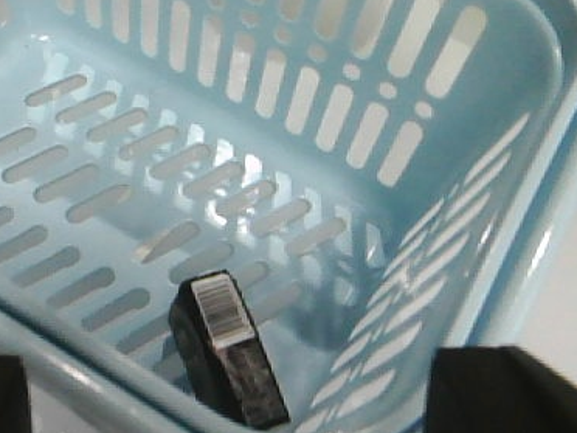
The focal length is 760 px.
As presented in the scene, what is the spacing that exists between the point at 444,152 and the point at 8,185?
0.230 meters

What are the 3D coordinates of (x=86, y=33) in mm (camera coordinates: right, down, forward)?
(-121, -110, 447)

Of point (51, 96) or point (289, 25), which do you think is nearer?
point (289, 25)

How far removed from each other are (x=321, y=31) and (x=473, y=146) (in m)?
0.085

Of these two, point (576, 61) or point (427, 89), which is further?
point (427, 89)

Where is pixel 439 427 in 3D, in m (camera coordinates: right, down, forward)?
(0.021, 0.029, 0.110)

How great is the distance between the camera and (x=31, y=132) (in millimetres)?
424

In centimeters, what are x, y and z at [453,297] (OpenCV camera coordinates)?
(4.7, 2.3, 22.8)

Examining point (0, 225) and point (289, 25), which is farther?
point (0, 225)

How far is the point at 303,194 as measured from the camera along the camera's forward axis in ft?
1.416

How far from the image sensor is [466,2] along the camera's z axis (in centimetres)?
30.5

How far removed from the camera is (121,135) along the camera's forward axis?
1.417 feet

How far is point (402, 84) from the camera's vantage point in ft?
1.159

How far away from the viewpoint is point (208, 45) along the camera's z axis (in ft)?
1.317

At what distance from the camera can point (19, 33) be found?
441mm

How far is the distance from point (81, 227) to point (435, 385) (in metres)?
0.320

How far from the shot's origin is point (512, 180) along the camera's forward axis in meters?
0.249

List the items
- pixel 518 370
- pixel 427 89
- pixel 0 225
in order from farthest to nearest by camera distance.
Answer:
pixel 0 225, pixel 427 89, pixel 518 370

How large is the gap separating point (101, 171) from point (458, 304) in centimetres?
25.5

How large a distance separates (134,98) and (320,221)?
132 millimetres

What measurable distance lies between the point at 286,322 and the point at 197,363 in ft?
0.220

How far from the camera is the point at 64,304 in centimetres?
38.0

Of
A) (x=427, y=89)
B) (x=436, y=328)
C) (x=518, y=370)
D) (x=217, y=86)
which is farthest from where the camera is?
(x=217, y=86)
